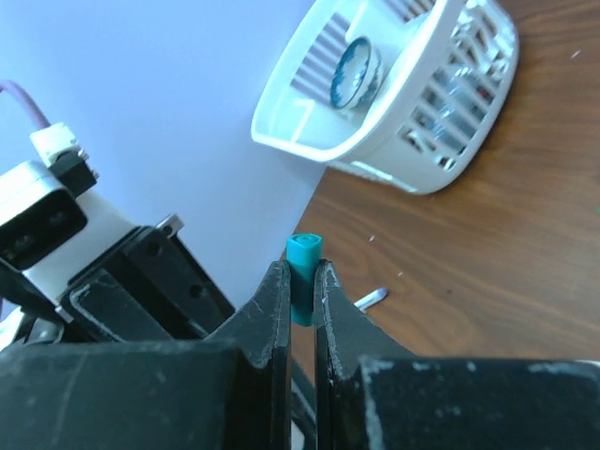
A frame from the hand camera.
Operator: Which object, the teal cap seen at [302, 249] or the spot at pixel [127, 0], has more distance to the camera? Return JSON.
Robot: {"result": "spot at pixel [127, 0]"}
Operator: Depth of the spot at pixel [268, 68] from the viewer (cm)? Return JSON.
Robot: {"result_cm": 75}
Operator: does the spot at pixel [565, 290] sit further than 80 centimetres away from the lens
Return JSON.
Robot: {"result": false}
